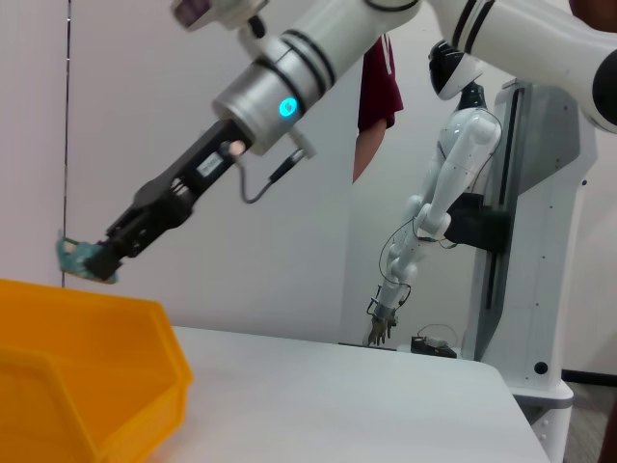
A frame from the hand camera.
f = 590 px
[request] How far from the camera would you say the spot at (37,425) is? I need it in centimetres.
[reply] I'd say 37.5 centimetres.
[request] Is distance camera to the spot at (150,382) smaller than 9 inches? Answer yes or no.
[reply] No.
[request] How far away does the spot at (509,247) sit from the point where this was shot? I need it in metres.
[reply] The depth is 2.008 metres.
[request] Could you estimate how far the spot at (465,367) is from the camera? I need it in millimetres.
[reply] Looks like 744 millimetres.
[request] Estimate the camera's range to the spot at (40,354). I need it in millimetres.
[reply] It's roughly 362 millimetres from the lens.
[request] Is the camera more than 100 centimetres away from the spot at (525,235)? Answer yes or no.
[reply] Yes.
